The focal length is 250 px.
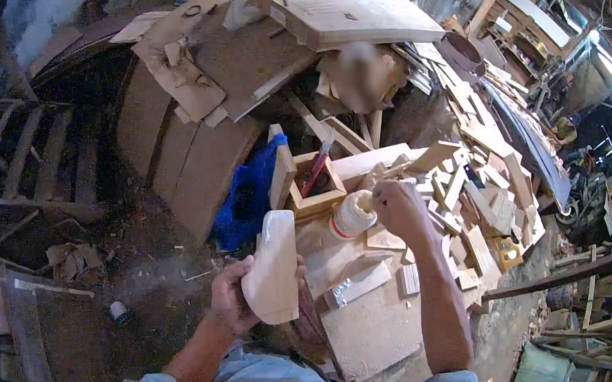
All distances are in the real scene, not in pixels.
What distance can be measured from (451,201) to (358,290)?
38.4cm

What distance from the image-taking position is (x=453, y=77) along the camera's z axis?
1036 mm

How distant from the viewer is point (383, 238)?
0.573 meters

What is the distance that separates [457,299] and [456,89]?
43.69 inches

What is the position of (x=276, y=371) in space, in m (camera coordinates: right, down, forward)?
(-0.058, 0.330, 0.360)

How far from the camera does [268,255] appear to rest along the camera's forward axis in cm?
31.8

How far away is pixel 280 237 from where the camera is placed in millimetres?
333

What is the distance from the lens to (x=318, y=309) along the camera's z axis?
0.483 meters

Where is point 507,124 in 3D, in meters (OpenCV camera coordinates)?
(1.607, -0.596, 1.427)

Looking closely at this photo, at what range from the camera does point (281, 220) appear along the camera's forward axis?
33.9 centimetres

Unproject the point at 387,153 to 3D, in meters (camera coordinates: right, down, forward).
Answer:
(0.207, -0.099, 0.603)

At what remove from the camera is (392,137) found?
1302 mm

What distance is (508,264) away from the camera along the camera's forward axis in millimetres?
621

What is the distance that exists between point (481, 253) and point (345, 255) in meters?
0.452

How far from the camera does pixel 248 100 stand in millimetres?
799
